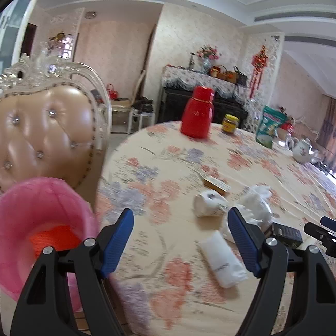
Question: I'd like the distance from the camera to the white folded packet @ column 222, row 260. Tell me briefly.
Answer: Along the camera's viewing axis, the white folded packet @ column 222, row 260 is 19.2 centimeters out.

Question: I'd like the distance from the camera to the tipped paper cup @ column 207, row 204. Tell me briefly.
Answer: Along the camera's viewing axis, the tipped paper cup @ column 207, row 204 is 27.9 centimeters out.

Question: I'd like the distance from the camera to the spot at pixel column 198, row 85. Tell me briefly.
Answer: Along the camera's viewing axis, the spot at pixel column 198, row 85 is 226.9 centimeters out.

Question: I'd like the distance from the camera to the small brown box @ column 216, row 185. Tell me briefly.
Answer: Along the camera's viewing axis, the small brown box @ column 216, row 185 is 39.0 centimeters out.

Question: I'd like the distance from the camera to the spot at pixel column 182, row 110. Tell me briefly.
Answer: Along the camera's viewing axis, the spot at pixel column 182, row 110 is 233.9 centimeters out.

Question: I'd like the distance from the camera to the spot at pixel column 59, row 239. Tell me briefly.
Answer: Along the camera's viewing axis, the spot at pixel column 59, row 239 is 26.1 centimeters out.

